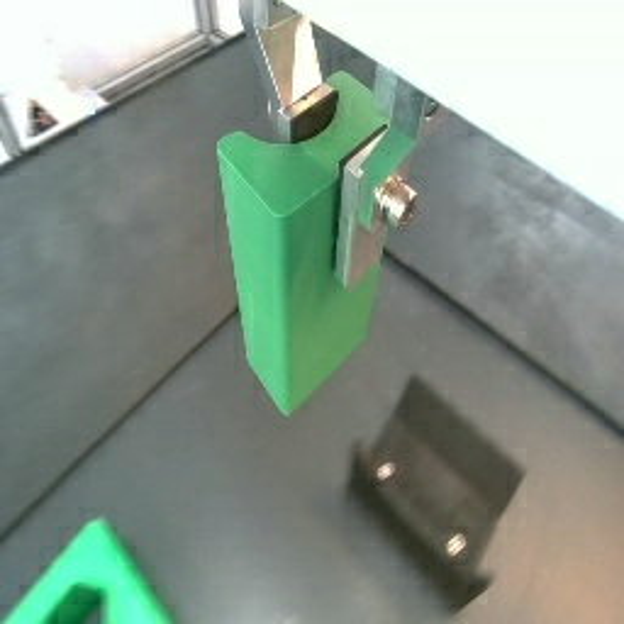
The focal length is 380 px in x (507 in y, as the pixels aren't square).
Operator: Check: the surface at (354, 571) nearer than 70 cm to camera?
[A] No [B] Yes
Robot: [B]
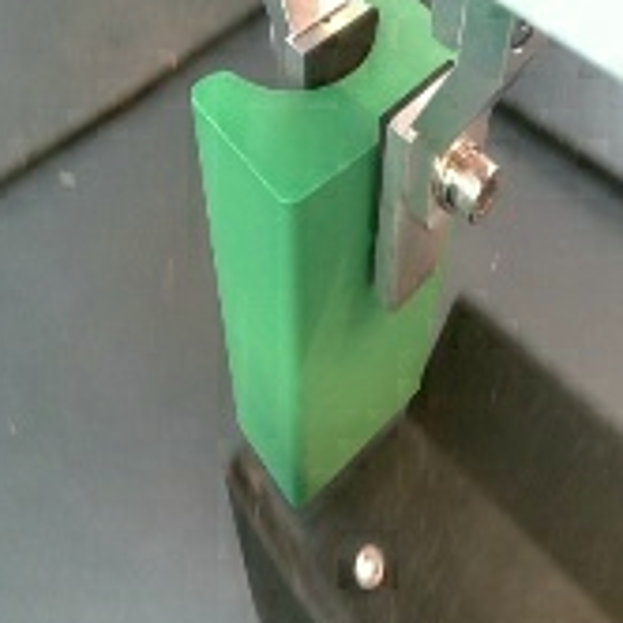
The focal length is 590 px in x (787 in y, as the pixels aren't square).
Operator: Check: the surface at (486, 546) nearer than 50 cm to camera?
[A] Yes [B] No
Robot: [A]
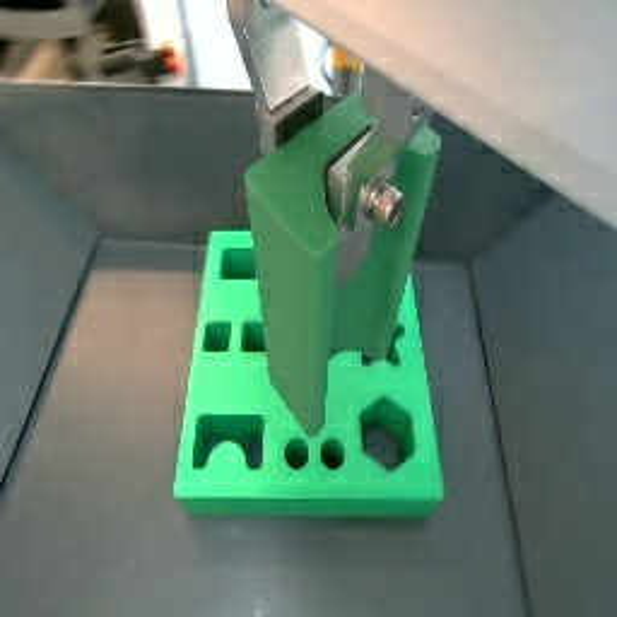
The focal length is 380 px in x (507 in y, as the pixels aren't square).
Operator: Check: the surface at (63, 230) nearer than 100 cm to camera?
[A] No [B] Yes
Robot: [B]
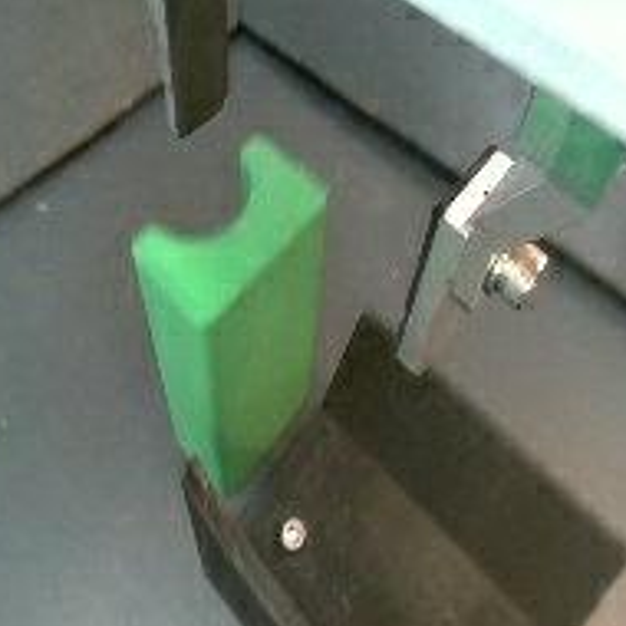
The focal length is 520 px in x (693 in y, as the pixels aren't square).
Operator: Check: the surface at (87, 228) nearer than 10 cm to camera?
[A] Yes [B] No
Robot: [B]
